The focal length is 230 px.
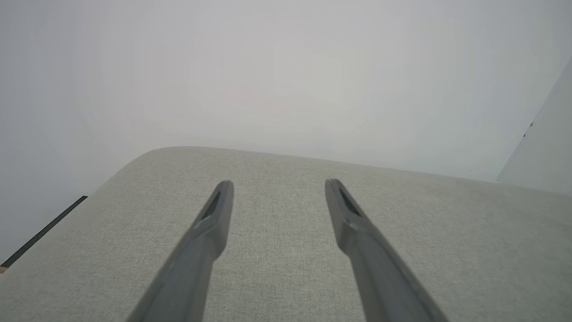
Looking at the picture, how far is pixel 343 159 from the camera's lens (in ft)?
2.26

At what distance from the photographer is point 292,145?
2.167 feet

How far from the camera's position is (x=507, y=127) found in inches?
26.38

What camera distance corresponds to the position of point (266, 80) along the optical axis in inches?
22.54

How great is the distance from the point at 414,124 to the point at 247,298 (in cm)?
63.1

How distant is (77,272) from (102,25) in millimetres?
528

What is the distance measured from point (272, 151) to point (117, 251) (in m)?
0.46

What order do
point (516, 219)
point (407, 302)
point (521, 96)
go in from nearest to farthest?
point (407, 302)
point (516, 219)
point (521, 96)

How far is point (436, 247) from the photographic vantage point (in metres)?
0.29

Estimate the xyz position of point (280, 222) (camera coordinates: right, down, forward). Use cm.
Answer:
(-0.8, 8.1, 30.8)

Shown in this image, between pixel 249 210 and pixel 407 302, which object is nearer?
pixel 407 302

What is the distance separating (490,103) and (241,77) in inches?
27.06

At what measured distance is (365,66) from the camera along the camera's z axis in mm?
568

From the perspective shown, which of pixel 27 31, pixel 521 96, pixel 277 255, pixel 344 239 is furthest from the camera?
pixel 521 96

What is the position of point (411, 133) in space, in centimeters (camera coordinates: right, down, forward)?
(36.0, -7.9, 66.6)

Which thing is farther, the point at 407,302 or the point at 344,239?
the point at 344,239

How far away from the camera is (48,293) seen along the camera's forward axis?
205 millimetres

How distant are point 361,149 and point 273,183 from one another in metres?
0.39

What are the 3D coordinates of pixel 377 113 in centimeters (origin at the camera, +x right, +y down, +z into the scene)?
(24.9, -13.1, 63.0)

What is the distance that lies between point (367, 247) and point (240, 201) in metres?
0.29

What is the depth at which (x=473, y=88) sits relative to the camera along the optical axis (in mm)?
607

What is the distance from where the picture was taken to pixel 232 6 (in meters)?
0.49
